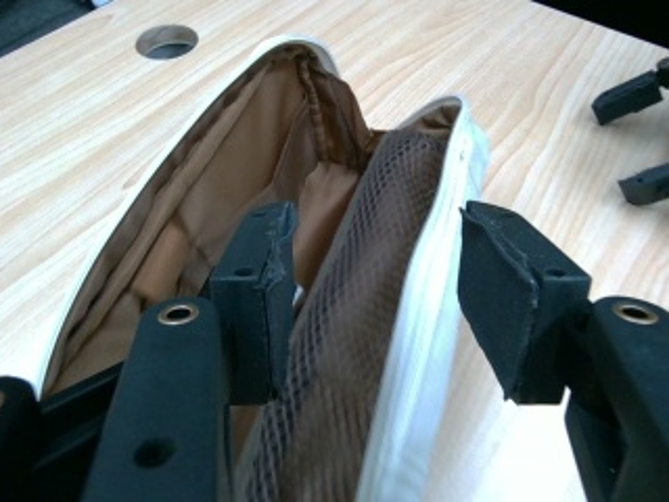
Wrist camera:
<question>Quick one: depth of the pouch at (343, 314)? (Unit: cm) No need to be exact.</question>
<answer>18 centimeters</answer>
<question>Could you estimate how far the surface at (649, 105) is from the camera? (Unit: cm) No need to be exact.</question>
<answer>30 centimeters</answer>
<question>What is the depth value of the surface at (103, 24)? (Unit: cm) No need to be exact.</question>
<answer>39 centimeters</answer>
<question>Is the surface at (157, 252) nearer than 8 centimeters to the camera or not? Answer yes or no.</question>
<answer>No</answer>
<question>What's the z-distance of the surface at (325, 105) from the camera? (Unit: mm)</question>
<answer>249 millimeters</answer>
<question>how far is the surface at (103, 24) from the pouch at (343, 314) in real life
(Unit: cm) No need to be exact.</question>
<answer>36 centimeters</answer>
